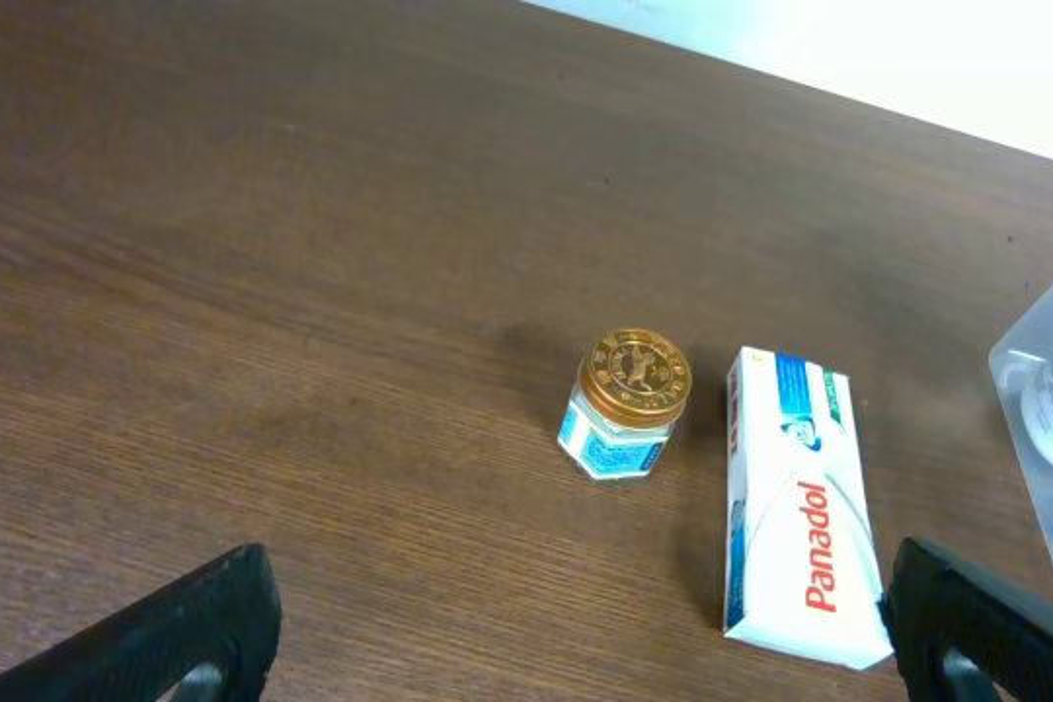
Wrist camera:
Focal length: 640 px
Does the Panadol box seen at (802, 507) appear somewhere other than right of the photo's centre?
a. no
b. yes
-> a
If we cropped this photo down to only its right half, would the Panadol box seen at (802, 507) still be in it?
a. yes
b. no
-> a
